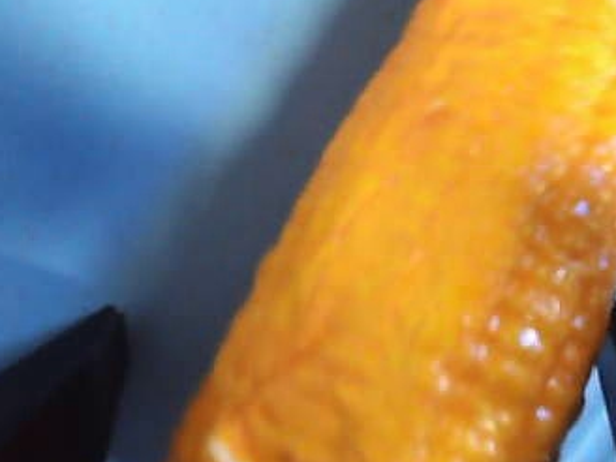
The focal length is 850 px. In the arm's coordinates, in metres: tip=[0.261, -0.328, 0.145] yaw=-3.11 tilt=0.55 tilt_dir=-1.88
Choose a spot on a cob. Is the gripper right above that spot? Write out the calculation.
Cob: pixel (365, 318)
Going straight down, the gripper lands at: (370, 326)
Offset right in the picture: about -0.005 m
Offset up in the picture: about 0.003 m
Picture right, in the arm's axes = (cos(yaw), sin(yaw)) = (cos(-3.11), sin(-3.11)) = (-1.000, -0.032)
Picture up, in the arm's axes = (-sin(yaw), cos(yaw)) = (0.032, -1.000)
Move = offset right * picture right + offset up * picture up = -0.005 * (-1.000, -0.032) + 0.003 * (0.032, -1.000) = (0.005, -0.003) m
New position = tip + move = (0.261, -0.328) + (0.005, -0.003) = (0.266, -0.331) m
Length of the move = sqrt(0.005^2 + (-0.003)^2) = 0.006 m
Lined up (within 0.02 m)? 0.006 < 0.02, so yes
